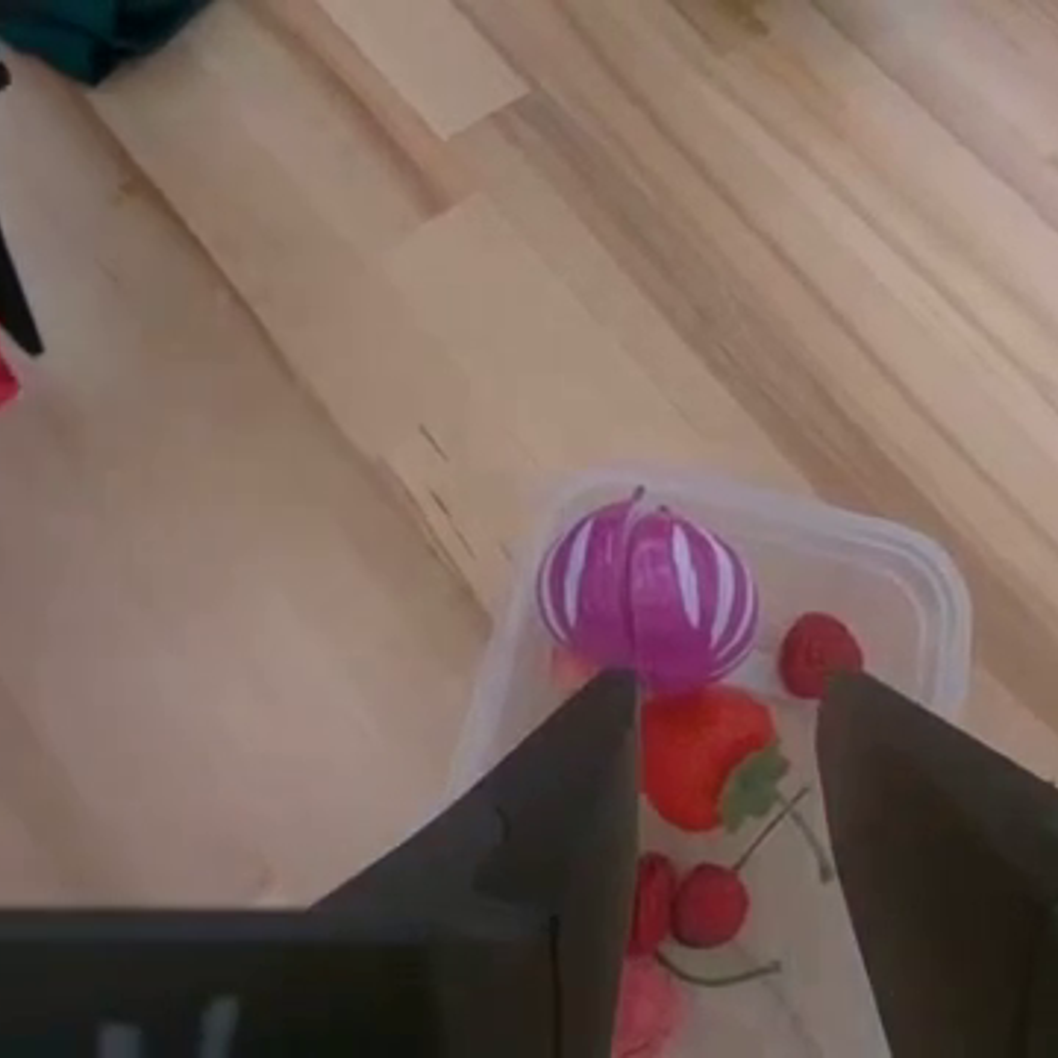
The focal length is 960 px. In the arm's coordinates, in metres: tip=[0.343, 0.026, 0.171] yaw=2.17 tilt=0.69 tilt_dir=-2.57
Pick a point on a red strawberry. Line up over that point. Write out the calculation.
Red strawberry: at (703, 747)
Going straight down, the gripper lands at: (677, 796)
Offset right in the image: about 0.007 m
Offset up in the image: about 0.012 m
Image right, in the arm's axes = (cos(yaw), sin(yaw)) = (cos(2.17), sin(2.17)) = (-0.564, 0.826)
Image up, in the arm's axes = (-sin(yaw), cos(yaw)) = (-0.826, -0.564)
Move = offset right * image right + offset up * image up = 0.007 * (-0.564, 0.826) + 0.012 * (-0.826, -0.564) = (-0.014, -0.001) m
New position = tip + move = (0.343, 0.026) + (-0.014, -0.001) = (0.329, 0.025) m
Length of the move = sqrt((-0.014)^2 + (-0.001)^2) = 0.014 m
Lined up before the move (within 0.02 m)? 0.014 < 0.02, so yes
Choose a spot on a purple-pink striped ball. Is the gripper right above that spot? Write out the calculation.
Purple-pink striped ball: at (645, 589)
Going straight down, the gripper lands at: (677, 796)
Offset right in the image: about -0.010 m
Offset up in the image: about 0.044 m
Image right, in the arm's axes = (cos(yaw), sin(yaw)) = (cos(2.17), sin(2.17)) = (-0.564, 0.826)
Image up, in the arm's axes = (-sin(yaw), cos(yaw)) = (-0.826, -0.564)
Move = offset right * image right + offset up * image up = -0.010 * (-0.564, 0.826) + 0.044 * (-0.826, -0.564) = (-0.031, -0.033) m
New position = tip + move = (0.343, 0.026) + (-0.031, -0.033) = (0.312, -0.007) m
Length of the move = sqrt((-0.031)^2 + (-0.033)^2) = 0.045 m
Lined up (within 0.02 m)? 0.045 >= 0.02, so no
